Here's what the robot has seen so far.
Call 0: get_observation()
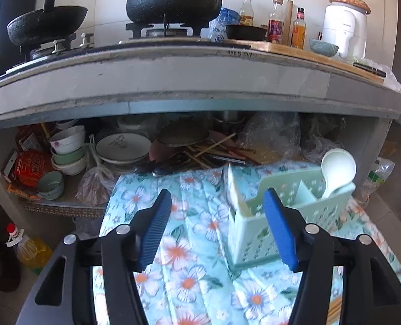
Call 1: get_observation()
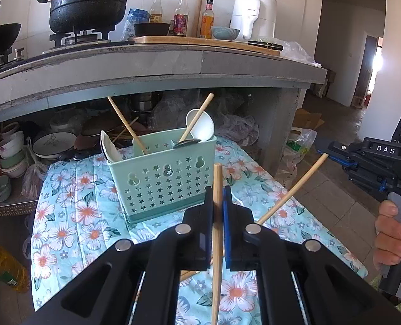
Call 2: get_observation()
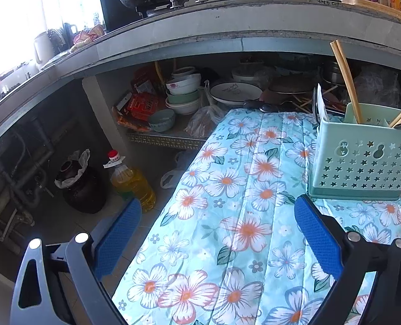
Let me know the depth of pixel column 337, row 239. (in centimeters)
6.4

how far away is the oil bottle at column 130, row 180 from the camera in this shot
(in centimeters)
83.6

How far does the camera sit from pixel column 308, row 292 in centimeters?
16.3

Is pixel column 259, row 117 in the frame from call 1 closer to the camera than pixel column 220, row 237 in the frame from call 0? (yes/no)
No.

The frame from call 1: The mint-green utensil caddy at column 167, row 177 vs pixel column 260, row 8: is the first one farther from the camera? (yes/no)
No.

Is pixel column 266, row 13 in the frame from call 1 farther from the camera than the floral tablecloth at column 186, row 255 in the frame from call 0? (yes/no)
Yes.

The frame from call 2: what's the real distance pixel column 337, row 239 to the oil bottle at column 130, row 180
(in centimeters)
86.3

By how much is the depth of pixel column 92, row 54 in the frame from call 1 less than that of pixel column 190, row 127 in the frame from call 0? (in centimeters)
35.4

